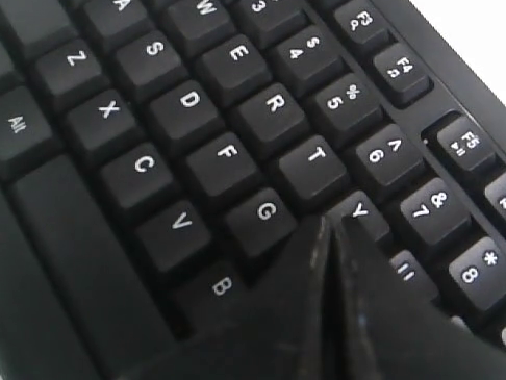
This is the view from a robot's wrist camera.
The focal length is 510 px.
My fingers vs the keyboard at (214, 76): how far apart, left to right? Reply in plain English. That's 0.031 m to the left.
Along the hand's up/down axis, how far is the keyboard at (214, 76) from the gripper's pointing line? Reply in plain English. The keyboard at (214, 76) is 0.039 m up.
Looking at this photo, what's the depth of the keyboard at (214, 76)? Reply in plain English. The keyboard at (214, 76) sits about 0.143 m away.
